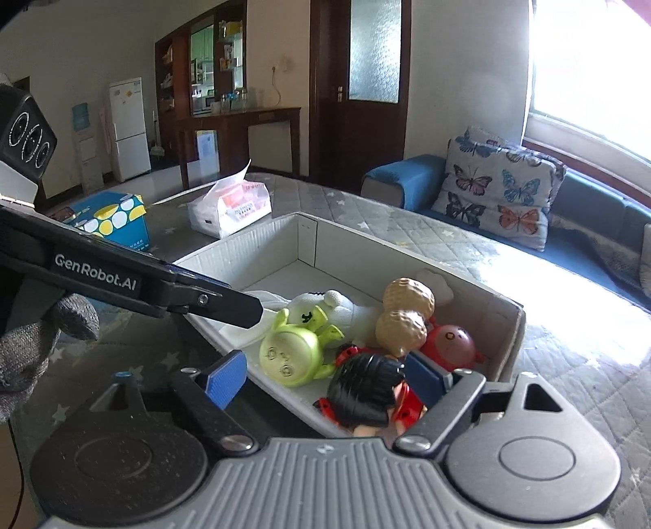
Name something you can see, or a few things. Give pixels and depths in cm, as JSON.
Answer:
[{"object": "white cardboard box", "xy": [309, 240], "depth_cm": 37.9}, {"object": "red round-headed doll", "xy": [450, 342], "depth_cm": 22.3}, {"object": "tissue pack", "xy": [232, 208], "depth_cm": 45.3}, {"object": "white plush rabbit", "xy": [346, 309], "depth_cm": 25.3}, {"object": "blue spotted box", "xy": [112, 220], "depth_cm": 34.9}, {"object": "tan peanut toy", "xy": [405, 315], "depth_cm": 23.4}]

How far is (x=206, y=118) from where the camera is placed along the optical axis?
6.672 ft

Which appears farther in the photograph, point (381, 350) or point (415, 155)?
point (415, 155)

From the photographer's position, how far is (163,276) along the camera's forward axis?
0.104 metres

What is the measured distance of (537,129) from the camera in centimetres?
174.1

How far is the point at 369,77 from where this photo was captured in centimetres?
221.6

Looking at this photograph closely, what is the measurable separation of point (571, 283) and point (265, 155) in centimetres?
312.7

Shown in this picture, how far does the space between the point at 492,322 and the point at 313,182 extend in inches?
105.31

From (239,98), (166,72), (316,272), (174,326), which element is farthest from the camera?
(166,72)

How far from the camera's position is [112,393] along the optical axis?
66 mm

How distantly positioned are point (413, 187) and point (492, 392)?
4.462 ft

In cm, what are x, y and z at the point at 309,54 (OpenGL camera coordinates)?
(-14.4, 199.7, -210.0)

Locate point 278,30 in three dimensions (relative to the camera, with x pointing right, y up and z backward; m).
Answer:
(-0.459, 2.406, -2.114)

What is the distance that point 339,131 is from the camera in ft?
8.284

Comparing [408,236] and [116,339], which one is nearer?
[116,339]

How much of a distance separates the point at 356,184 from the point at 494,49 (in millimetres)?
1702

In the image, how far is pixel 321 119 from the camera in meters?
2.462

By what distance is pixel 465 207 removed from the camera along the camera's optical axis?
1.405 metres
